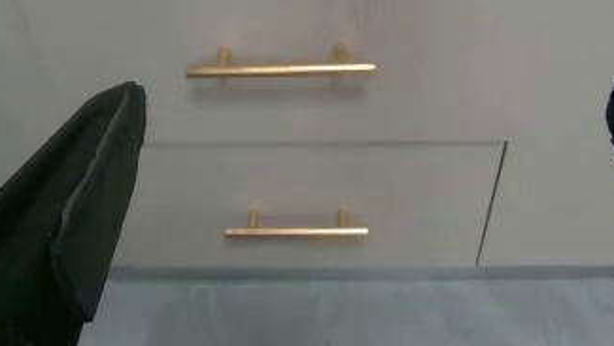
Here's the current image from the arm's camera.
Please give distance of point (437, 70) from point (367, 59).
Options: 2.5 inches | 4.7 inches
2.5 inches
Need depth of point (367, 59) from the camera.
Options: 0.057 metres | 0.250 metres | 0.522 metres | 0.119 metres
0.522 metres
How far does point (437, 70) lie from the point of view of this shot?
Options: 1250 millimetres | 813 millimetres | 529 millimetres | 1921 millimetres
529 millimetres
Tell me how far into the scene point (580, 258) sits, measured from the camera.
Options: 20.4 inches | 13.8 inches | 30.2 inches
30.2 inches
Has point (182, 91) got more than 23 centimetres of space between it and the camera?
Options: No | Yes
Yes
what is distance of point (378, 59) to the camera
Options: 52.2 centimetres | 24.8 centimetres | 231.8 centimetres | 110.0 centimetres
52.2 centimetres
